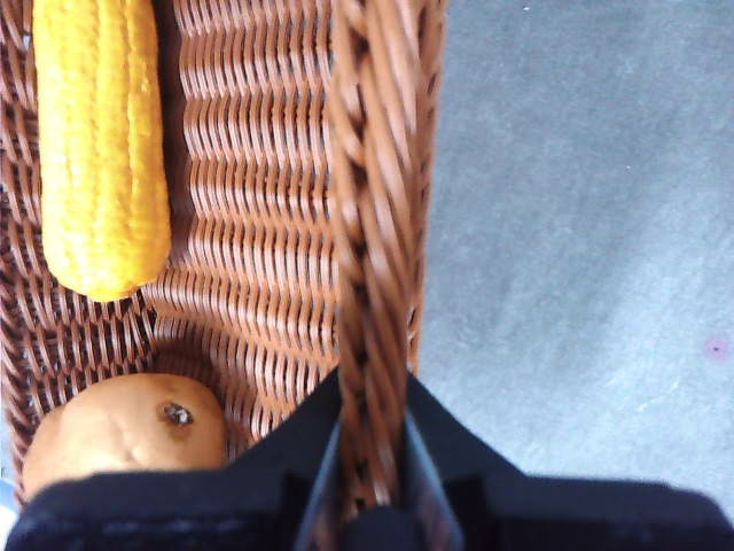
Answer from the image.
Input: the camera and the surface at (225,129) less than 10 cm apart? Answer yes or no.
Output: No.
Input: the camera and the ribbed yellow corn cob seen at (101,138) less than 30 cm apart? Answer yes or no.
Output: Yes.
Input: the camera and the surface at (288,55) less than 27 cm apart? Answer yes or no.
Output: Yes.
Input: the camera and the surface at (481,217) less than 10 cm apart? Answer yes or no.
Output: No.
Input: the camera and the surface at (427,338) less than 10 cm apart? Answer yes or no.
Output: No.
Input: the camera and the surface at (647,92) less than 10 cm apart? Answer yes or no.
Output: No.
